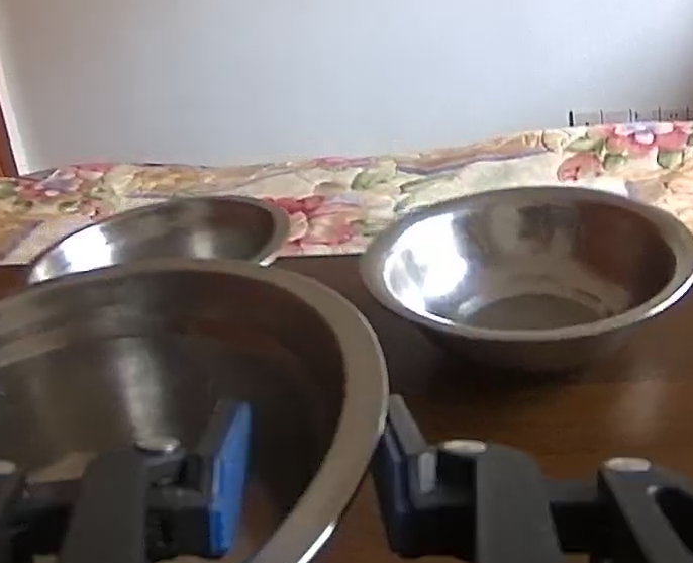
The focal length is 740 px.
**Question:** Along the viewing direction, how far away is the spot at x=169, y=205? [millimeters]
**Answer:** approximately 359 mm

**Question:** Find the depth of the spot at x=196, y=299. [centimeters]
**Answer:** approximately 18.9 cm

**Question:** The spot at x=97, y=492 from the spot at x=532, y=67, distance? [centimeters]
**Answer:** approximately 195.9 cm

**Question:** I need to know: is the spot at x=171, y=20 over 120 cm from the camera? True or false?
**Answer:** true

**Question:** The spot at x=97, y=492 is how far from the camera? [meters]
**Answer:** approximately 0.088 m

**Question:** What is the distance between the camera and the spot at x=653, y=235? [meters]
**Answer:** approximately 0.273 m

